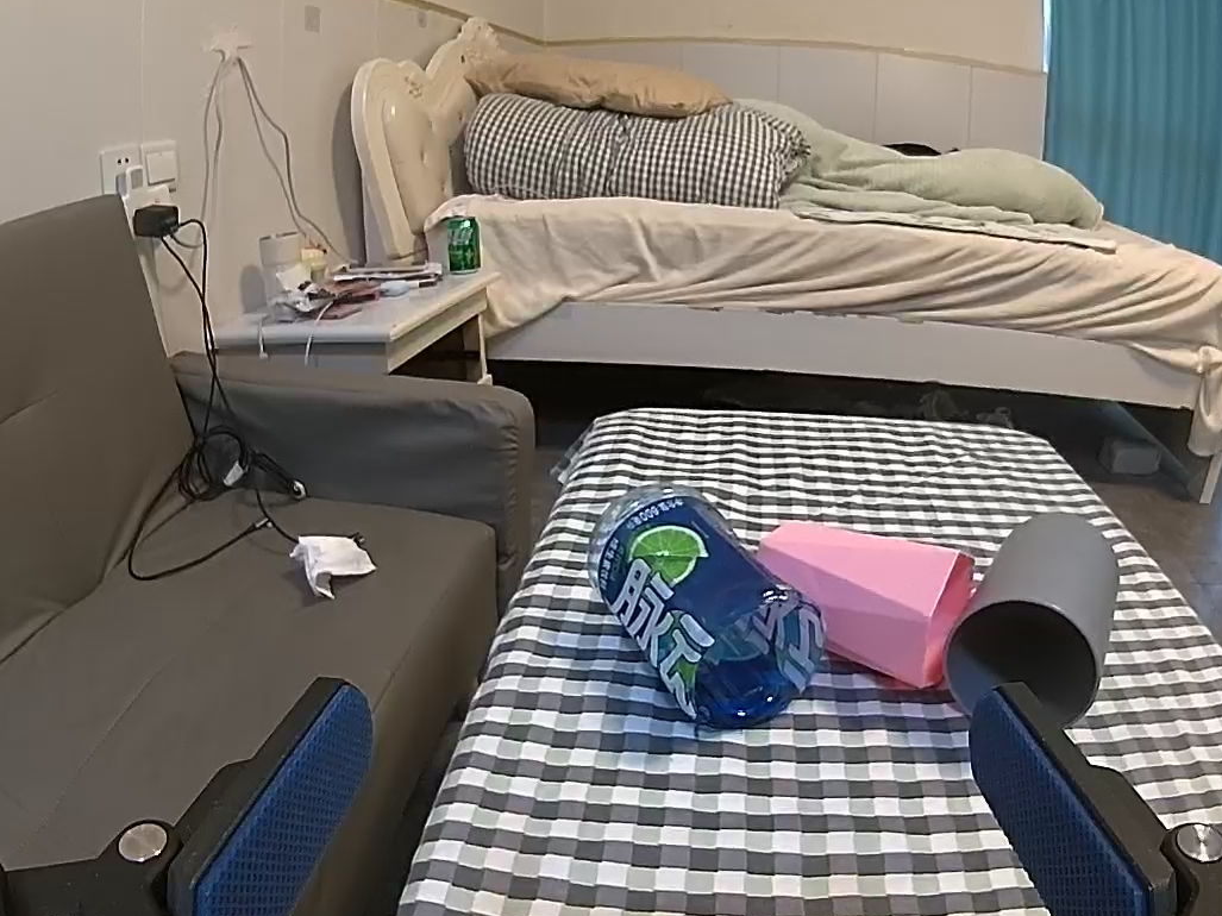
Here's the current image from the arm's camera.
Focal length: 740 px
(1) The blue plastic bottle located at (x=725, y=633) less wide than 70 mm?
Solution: Yes.
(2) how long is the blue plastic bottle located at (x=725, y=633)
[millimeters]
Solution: 119
